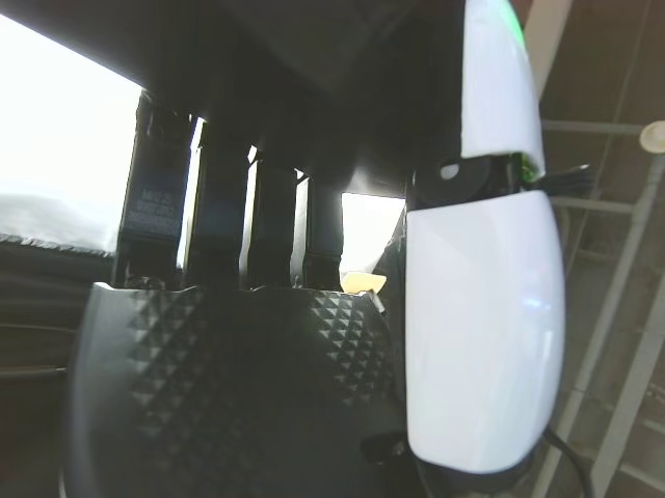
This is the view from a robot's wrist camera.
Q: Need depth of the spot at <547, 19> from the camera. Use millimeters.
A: ~1896 millimeters.
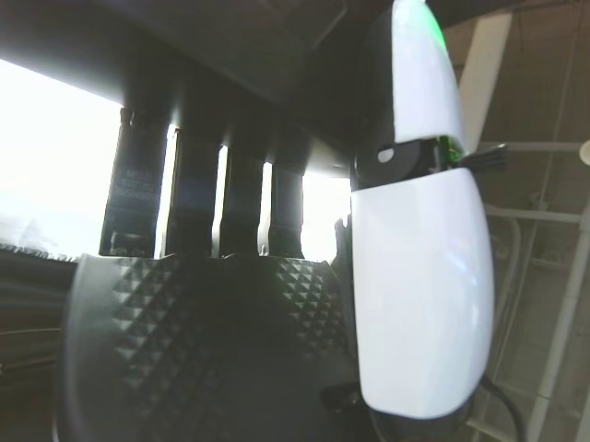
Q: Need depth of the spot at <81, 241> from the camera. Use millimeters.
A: ~349 millimeters.
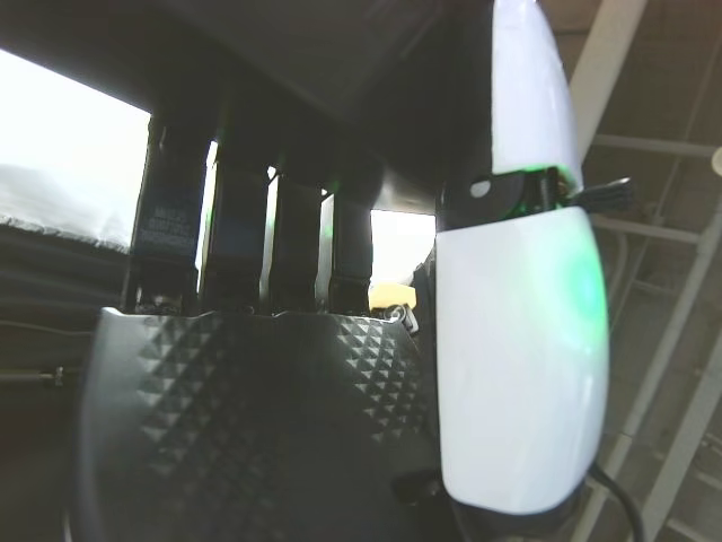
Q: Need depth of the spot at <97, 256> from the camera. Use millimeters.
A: ~357 millimeters.
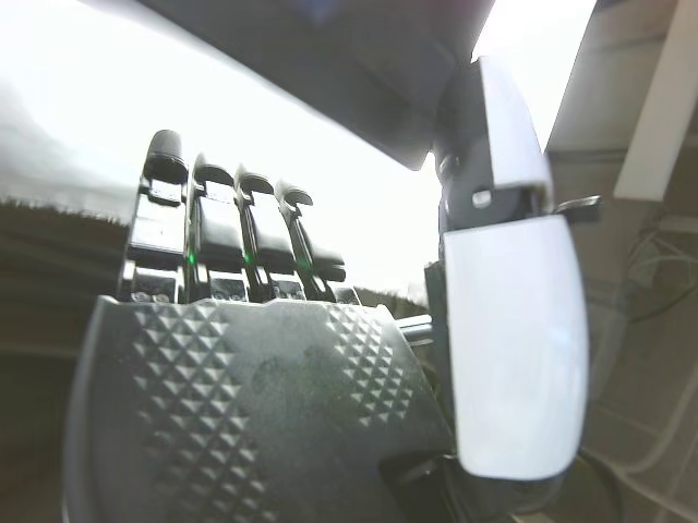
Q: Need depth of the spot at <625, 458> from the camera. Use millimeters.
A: ~1574 millimeters.
